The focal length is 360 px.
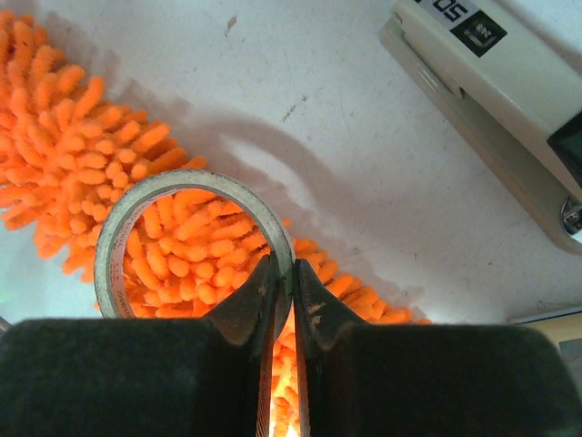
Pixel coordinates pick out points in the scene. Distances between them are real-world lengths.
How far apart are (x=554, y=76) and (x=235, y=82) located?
0.469 ft

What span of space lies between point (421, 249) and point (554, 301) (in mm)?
71

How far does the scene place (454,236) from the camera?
0.610ft

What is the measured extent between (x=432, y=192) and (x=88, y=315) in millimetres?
218

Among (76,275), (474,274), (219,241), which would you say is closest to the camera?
(219,241)

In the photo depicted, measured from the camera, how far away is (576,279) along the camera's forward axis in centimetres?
17.9

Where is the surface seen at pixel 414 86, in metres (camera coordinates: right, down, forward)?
(0.063, -0.068, 0.180)

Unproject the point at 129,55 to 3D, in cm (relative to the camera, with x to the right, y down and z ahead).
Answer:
(-9.1, -9.4, 20.2)

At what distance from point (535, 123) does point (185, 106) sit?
16.6 centimetres

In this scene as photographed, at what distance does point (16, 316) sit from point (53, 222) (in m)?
0.098

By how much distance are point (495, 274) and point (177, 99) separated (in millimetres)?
195

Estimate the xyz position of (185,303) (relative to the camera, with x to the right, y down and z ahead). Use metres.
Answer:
(-0.051, 0.039, 0.175)

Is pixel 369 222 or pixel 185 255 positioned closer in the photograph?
pixel 185 255

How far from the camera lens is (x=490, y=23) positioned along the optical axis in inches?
5.35

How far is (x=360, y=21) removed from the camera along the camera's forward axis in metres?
0.180

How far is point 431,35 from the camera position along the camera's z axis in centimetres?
14.3

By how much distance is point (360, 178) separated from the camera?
0.190 meters

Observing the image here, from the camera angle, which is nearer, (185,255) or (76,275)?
(185,255)

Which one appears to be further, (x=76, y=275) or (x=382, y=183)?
(x=76, y=275)

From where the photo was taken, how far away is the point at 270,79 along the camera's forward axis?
0.627 ft

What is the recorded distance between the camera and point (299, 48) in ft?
0.613

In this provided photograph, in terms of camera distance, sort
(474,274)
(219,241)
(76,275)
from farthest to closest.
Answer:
(76,275)
(474,274)
(219,241)

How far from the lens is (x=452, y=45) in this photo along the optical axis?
13.9 centimetres
